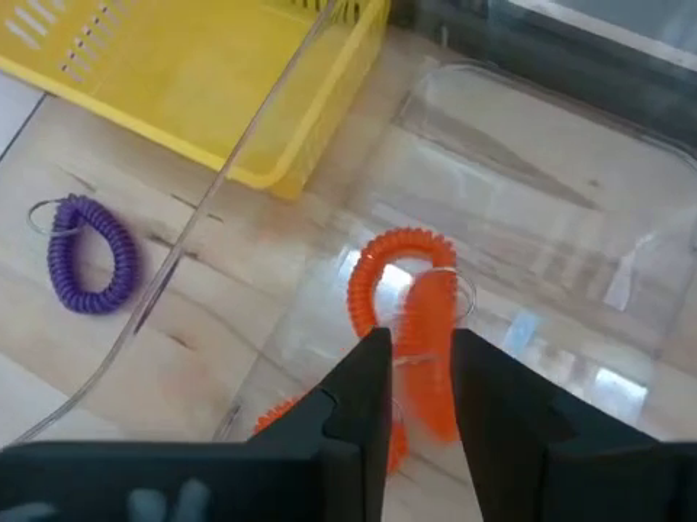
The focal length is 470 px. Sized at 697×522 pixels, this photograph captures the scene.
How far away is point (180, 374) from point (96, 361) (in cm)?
4.0

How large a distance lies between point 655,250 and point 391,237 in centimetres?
11.2

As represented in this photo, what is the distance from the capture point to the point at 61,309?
22.4 centimetres

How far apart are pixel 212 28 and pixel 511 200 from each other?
173 millimetres

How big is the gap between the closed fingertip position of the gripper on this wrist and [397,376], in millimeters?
83

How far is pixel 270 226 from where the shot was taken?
21.8 cm

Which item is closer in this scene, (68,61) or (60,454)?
(60,454)

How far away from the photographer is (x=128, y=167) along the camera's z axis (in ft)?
0.773

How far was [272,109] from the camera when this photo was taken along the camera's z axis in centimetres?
22.8

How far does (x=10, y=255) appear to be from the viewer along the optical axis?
0.767ft

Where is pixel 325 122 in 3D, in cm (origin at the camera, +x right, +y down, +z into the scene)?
(-0.9, -5.8, 20.1)

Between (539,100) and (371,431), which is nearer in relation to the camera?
(371,431)

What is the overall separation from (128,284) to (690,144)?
0.256 meters

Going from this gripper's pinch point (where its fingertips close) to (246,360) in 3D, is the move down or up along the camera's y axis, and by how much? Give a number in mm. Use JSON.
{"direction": "down", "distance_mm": 24}

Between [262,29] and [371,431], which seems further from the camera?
[262,29]

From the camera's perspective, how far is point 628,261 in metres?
0.192

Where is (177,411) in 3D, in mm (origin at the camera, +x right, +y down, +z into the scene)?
(-72, 64, 205)

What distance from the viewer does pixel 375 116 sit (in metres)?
0.223

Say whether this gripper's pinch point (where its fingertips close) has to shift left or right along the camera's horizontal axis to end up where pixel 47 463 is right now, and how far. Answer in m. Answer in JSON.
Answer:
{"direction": "left", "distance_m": 0.040}

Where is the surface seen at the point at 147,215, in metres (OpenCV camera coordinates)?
(-0.094, -0.022, 0.229)

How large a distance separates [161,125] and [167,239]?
0.190ft

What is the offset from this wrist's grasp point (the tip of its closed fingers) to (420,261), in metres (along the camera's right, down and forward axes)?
(0.014, -0.019, 0.093)

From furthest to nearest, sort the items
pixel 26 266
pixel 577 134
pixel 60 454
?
pixel 26 266, pixel 577 134, pixel 60 454

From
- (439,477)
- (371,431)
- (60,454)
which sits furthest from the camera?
(439,477)

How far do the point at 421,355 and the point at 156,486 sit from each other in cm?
15.7

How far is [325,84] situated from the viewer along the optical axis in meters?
0.165

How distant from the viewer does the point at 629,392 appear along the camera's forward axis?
18.1 centimetres
